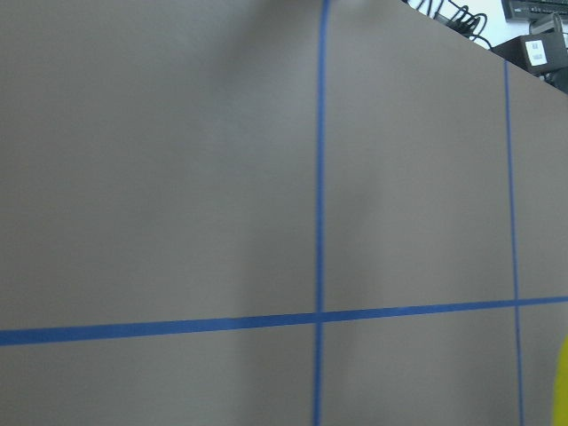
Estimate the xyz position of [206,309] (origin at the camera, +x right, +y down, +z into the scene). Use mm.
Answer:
(-65, 79, 345)

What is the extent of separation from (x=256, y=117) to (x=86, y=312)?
0.731ft

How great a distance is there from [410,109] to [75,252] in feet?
1.38

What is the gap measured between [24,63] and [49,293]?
16.1 cm

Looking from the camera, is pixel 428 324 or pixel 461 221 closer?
pixel 428 324

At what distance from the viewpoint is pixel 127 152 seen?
0.32 m

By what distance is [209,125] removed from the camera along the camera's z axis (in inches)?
14.30

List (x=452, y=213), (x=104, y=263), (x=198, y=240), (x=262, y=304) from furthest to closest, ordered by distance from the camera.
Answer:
(x=452, y=213) > (x=262, y=304) > (x=198, y=240) > (x=104, y=263)

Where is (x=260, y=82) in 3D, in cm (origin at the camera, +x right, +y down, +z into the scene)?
(-2.3, -12.8, 39.9)

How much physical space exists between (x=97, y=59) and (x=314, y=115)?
0.21 metres

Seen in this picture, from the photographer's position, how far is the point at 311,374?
399 mm

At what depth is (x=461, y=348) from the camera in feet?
1.78

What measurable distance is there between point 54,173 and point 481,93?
1.962 feet

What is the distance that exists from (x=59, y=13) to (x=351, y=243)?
1.088ft

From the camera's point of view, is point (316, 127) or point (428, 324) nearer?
point (316, 127)

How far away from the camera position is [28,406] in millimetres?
268

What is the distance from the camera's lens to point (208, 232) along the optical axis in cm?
35.3

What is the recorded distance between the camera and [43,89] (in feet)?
0.96

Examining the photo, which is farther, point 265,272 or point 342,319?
point 342,319

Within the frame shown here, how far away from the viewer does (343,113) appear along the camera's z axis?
0.46 meters

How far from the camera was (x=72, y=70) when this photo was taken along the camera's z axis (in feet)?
1.00

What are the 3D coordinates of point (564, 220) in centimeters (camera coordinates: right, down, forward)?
(51.6, 1.1, 75.7)

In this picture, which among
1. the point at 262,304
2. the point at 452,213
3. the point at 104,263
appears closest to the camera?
the point at 104,263
